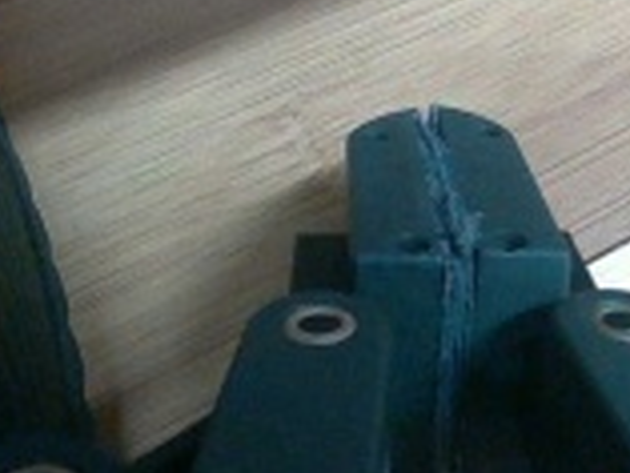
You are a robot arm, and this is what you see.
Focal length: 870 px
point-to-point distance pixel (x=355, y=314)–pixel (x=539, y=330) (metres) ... 0.017
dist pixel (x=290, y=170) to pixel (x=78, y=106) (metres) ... 0.034
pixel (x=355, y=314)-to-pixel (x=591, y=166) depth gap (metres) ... 0.047
